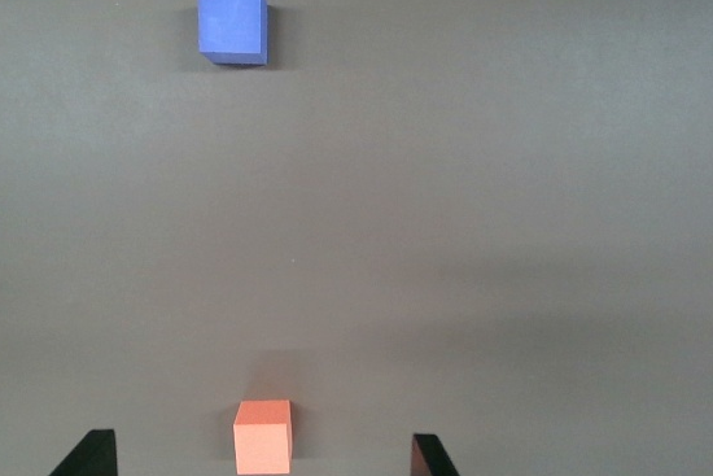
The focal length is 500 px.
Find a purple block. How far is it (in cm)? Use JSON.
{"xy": [232, 21], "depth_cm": 46.4}
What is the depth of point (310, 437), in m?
0.622
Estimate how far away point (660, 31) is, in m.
0.515
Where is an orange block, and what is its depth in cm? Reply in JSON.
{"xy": [262, 439], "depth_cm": 56.2}
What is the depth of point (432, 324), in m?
0.587
